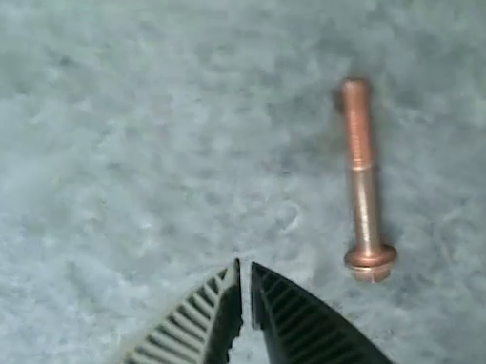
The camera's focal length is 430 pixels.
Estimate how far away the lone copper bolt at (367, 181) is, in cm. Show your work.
True span ≈ 7.3 cm
Endpoints: (364, 79), (371, 280)
Apparent span = sqrt((371 - 364)^2 + (280 - 79)^2) = 201 px
Distance from the camera = focal length * true span / apparent span = 430 * 7.3 / 201 = 15.6 cm
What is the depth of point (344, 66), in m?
0.134
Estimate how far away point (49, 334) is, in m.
0.183
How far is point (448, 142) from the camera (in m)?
0.146
